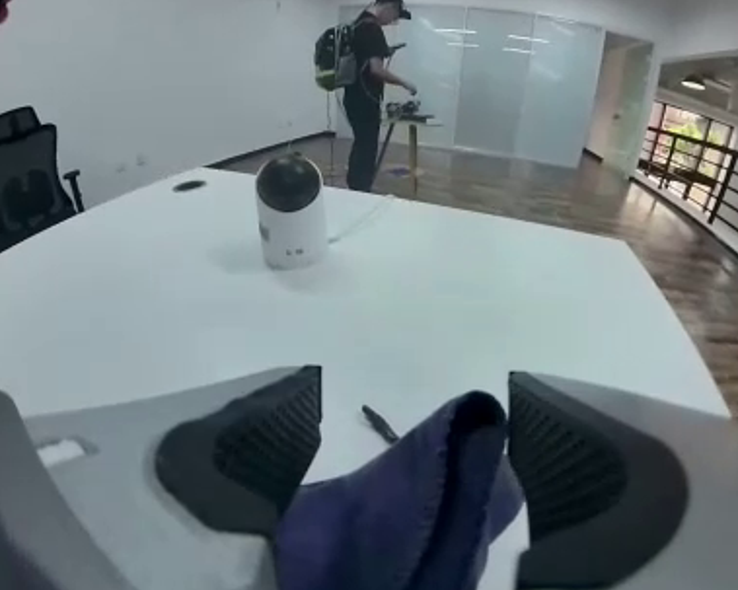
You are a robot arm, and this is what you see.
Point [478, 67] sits 3.2 m from the camera.
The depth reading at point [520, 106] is 3.3 m.
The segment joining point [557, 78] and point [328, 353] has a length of 4.8 m.
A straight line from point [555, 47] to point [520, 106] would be 1.0 m long.
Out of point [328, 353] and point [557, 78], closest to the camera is point [328, 353].
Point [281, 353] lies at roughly 0.2 m from the camera.
